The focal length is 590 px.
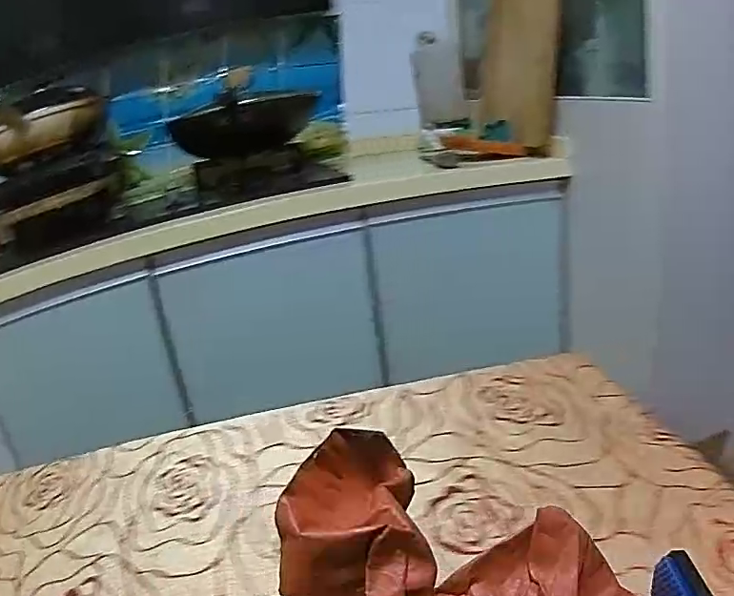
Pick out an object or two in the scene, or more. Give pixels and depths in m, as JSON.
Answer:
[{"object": "rose-patterned tablecloth", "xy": [113, 548], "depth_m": 0.344}, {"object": "kitchen counter", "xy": [266, 215], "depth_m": 0.940}]

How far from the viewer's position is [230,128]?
1029 millimetres

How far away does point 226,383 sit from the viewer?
39.18 inches

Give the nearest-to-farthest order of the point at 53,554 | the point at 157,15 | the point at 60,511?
the point at 53,554, the point at 60,511, the point at 157,15

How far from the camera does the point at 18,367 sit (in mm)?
884

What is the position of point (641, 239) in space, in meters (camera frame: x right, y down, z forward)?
(0.430, -0.106, 0.870)

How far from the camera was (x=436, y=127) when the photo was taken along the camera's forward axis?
57.56 inches

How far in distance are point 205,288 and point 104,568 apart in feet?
2.135

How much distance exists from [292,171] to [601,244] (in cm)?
63.1

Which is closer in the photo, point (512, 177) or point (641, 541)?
point (641, 541)

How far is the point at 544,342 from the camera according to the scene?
1.139 meters

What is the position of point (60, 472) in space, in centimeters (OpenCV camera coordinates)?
(-27.2, 13.2, 44.5)

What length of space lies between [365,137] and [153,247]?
2.464 feet

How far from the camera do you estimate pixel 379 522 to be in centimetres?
8.2

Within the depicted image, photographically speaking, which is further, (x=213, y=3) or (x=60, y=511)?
(x=213, y=3)

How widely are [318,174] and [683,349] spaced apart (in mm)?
748

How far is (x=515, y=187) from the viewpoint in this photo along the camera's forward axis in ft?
3.391

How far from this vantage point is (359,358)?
104.5 cm
